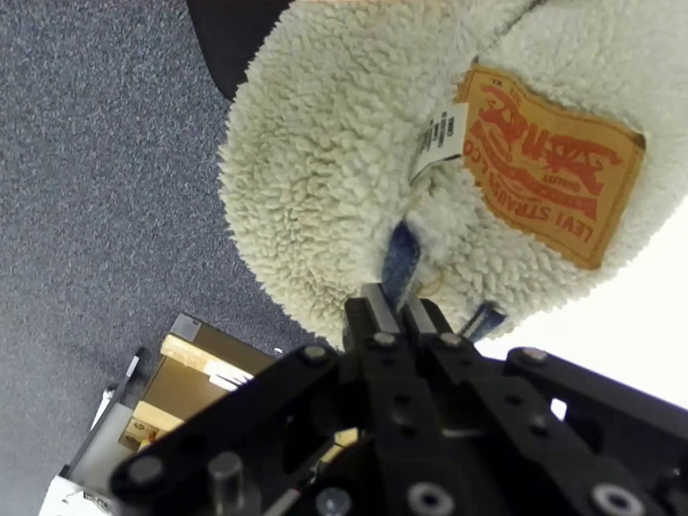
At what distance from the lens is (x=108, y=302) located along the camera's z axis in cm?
219.6

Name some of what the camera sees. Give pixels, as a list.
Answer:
- orange label [546, 161]

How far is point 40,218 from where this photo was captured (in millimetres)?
1943

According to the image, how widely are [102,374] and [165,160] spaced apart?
147.1cm

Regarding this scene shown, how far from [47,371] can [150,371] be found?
0.707 metres

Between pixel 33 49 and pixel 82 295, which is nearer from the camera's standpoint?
pixel 33 49

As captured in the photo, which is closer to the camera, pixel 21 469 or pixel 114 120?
pixel 114 120

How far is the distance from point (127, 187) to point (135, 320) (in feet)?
2.460

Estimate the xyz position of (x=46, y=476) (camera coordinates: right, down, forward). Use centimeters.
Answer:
(-223.1, 164.5, 346.6)

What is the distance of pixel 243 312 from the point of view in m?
2.095

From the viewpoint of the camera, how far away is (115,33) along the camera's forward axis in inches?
56.97

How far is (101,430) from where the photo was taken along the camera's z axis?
84.76 inches

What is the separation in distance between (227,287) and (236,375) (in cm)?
40.7

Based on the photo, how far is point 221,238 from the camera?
1867 millimetres

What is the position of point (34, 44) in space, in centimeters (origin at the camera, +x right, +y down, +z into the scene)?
(-100.3, -69.4, 149.4)

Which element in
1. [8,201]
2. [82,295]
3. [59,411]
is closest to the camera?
[8,201]

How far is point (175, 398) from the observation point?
200.7 centimetres

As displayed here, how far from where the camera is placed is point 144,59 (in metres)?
1.487
